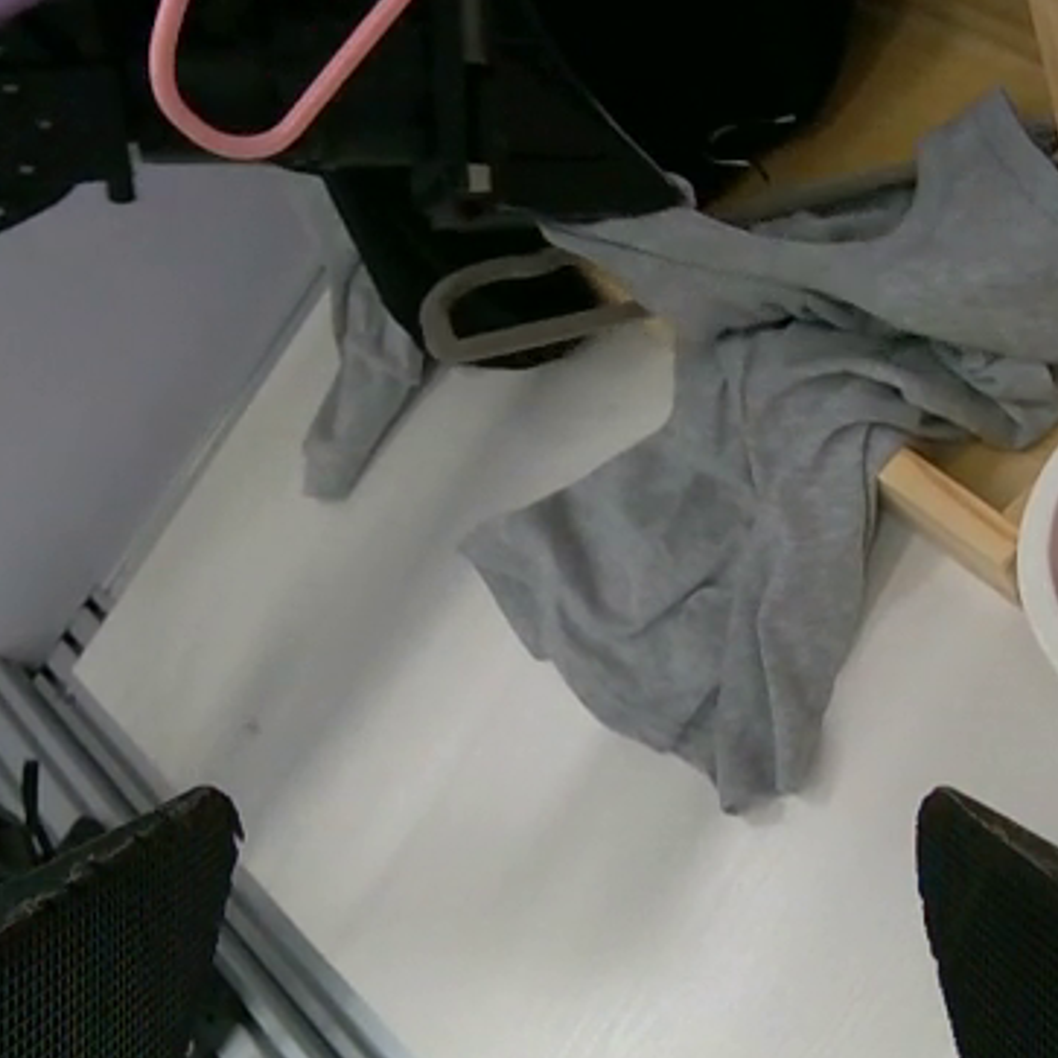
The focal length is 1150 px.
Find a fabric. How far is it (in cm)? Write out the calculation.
Location: (686, 581)
Edges: (562, 673), (938, 132)
Size in pixels = sqrt((938 - 562)^2 + (673 - 132)^2) = 659 px
Actual size ≈ 31.3 cm
Distance from the camera = focal length * actual size / size in pixels = 1150 * 31.3 / 659 = 54.6 cm
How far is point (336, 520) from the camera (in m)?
0.710
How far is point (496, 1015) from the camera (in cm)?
53.7
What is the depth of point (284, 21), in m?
0.382
